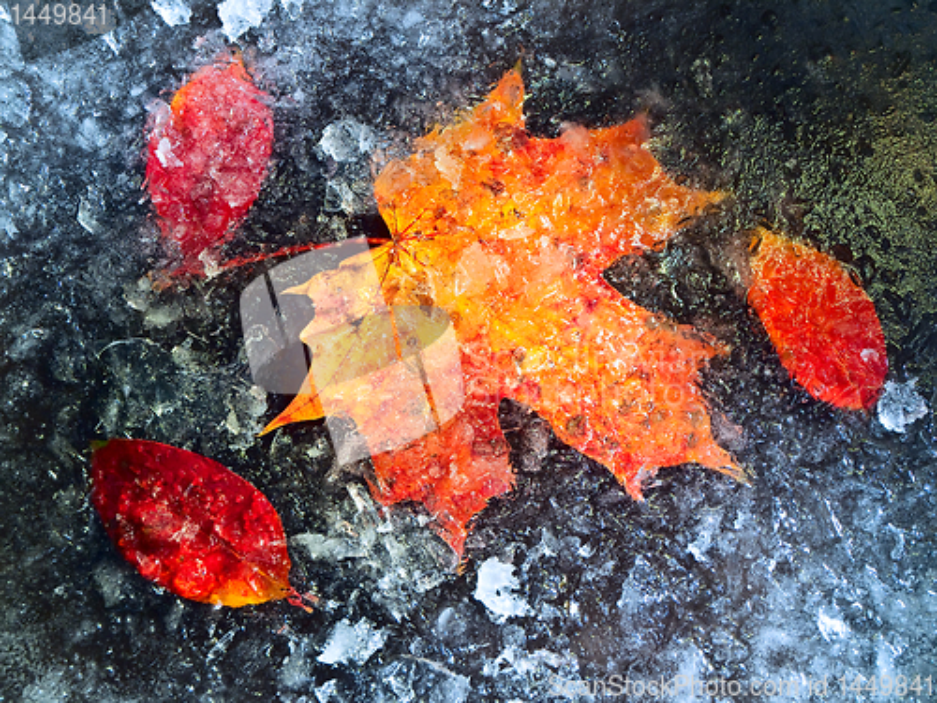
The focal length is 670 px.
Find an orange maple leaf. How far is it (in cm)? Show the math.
Pixel: (508, 314)
Opposite edges: (373, 493), (643, 122)
Size in pixels = √((643 - 373)² + (493 - 122)²) = 459 px
Real size ≈ 10.7 cm
Depth = focal length · real size / size in pixels = 670 · 10.7 / 459 = 15.6 cm
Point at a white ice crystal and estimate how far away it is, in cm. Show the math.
Pixel: (499, 591)
Opposite edges: (486, 561), (512, 615)
Size in pixels = √((512 - 486)² + (615 - 561)²) = 60 px
Real size ≈ 1.5 cm
Depth = focal length · real size / size in pixels = 670 · 1.5 / 60 = 16.8 cm
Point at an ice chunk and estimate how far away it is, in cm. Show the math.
Pixel: (353, 642)
Opposite edges: (319, 655), (386, 632)
Size in pixels = √((386 - 319)² + (655 - 632)²) = 71 px
Real size ≈ 1.7 cm
Depth = focal length · real size / size in pixels = 670 · 1.7 / 71 = 16.0 cm
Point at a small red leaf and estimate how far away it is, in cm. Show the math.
Pixel: (208, 160)
Opposite edges: (180, 272), (233, 62)
Size in pixels = √((233 - 180)² + (272 - 62)²) = 217 px
Real size ≈ 5.2 cm
Depth = focal length · real size / size in pixels = 670 · 5.2 / 217 = 16.1 cm
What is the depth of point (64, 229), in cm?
16.4
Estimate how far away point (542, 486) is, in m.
0.16
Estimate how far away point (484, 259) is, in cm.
15.6
